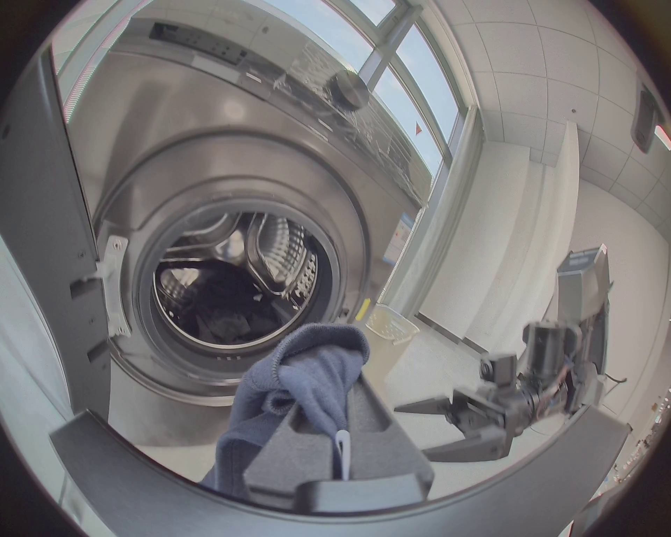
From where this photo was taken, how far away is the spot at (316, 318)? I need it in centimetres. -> 35 cm
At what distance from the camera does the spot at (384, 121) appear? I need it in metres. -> 0.24 m
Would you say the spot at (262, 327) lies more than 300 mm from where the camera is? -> yes
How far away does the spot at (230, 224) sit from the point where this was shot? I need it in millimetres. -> 420 mm
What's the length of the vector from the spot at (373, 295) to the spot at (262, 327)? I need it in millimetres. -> 277 mm
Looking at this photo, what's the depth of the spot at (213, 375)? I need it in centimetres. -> 24 cm
